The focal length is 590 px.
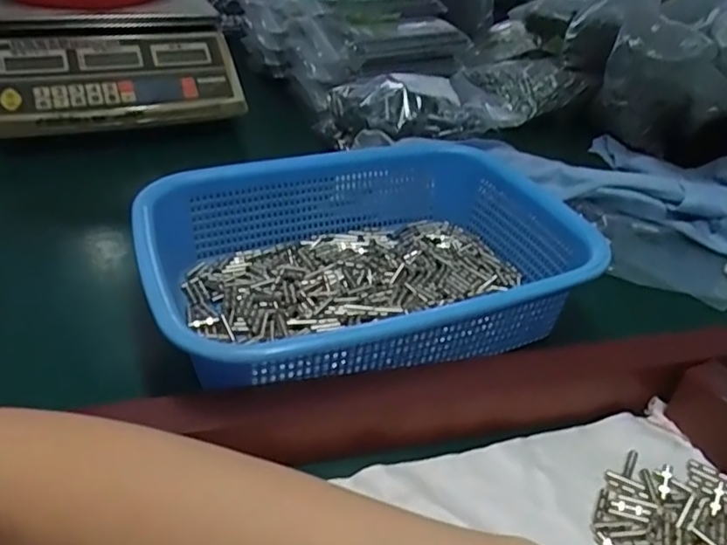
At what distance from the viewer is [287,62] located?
764 mm

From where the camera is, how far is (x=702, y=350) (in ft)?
1.16

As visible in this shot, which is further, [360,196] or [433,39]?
[433,39]

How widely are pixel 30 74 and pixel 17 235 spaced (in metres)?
0.17

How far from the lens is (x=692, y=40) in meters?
0.61

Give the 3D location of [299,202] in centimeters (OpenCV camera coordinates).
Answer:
(-5.2, -5.7, 47.7)

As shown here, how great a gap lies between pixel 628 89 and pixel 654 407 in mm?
439

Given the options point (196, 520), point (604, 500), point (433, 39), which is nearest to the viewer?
point (196, 520)

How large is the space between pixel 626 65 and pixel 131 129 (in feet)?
1.81

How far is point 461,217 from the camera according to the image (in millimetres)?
523

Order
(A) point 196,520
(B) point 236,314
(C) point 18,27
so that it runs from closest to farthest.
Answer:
(A) point 196,520 → (B) point 236,314 → (C) point 18,27

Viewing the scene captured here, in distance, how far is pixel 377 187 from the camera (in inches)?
19.75

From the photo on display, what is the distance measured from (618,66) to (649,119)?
0.07 meters

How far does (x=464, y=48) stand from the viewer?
713 millimetres

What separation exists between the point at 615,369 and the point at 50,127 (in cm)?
55.0

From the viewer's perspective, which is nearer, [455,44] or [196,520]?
[196,520]

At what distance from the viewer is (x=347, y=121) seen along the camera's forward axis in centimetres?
62.3

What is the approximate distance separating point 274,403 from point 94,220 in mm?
455

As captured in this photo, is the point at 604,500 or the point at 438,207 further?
the point at 438,207

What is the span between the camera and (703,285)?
0.48 meters

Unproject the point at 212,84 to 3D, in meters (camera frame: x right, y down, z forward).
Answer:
(-0.170, -0.213, 0.667)

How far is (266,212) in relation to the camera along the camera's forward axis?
469 millimetres

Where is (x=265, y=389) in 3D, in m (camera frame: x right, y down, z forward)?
(-0.052, 0.062, 0.316)
